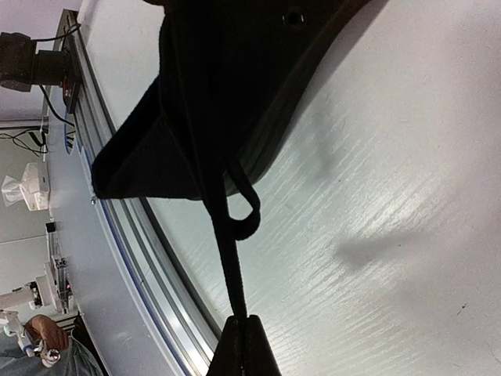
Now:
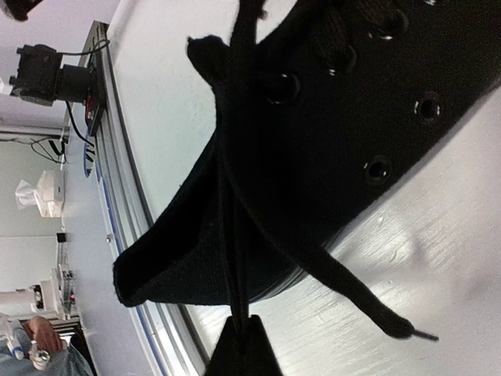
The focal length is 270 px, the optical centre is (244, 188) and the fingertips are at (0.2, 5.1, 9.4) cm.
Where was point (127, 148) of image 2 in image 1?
[105, 113]
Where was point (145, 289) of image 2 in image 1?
[119, 174]
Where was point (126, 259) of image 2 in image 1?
[101, 158]
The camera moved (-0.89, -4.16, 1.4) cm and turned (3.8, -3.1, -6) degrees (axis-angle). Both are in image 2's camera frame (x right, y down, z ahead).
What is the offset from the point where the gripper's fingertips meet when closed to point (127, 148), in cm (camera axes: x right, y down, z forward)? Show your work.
Match in image 1: (105, 113)
Lens distortion: too large to triangulate
Depth ≈ 29.3 cm
Right of the camera ≈ -13.6 cm
Down from the camera ≈ -4.7 cm
Offset = (right, down, depth) - fingertips = (-13.6, -4.7, 29.3) - (0.2, 5.1, 9.4) = (-13.8, -9.8, 19.9) cm
Is that point where the fingertips would close? no
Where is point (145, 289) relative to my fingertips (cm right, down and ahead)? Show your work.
Match in image 1: (119, 174)
Lens distortion: too large to triangulate
Depth ≈ 9.0 cm
Right of the camera ≈ -3.6 cm
Down from the camera ≈ 3.7 cm
Offset = (right, down, depth) - fingertips = (-3.6, 3.7, 9.0) - (0.2, 5.1, 9.4) = (-3.8, -1.4, -0.4) cm
Is that point where the fingertips would close? maybe
